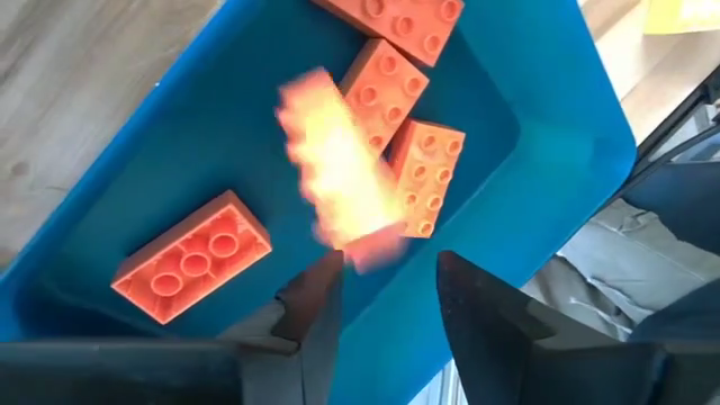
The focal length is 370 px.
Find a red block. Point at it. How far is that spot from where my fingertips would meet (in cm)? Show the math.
Where the fingertips would meet: pixel (396, 269), depth ≈ 11.0 cm
Red block: pixel (216, 243), depth ≈ 17.0 cm
Forward = object depth - fingertip depth = 17.0 - 11.0 = 6.0 cm
Right of the fingertips ≈ -7.8 cm
Down from the fingertips ≈ -0.1 cm
Total distance = √(forward² + right² + down²) = √(6.0² + (-7.8)² + (-0.1)²) = 9.8 cm
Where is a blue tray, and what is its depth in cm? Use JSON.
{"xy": [519, 90], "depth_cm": 21.0}
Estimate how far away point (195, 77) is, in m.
0.159
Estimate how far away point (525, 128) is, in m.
0.232
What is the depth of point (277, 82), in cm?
17.2
